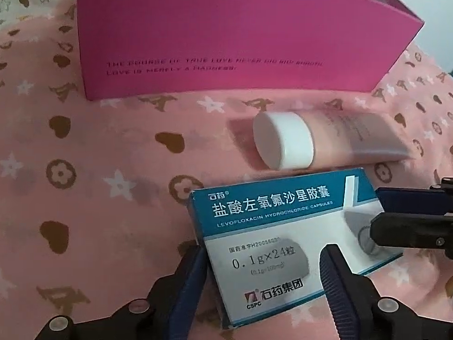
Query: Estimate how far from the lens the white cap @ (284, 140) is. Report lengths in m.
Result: 0.162 m
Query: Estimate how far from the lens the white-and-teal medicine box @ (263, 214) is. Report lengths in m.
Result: 0.131 m
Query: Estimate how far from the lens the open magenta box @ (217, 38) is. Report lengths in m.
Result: 0.172 m
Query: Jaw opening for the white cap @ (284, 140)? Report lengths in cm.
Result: 3.6 cm
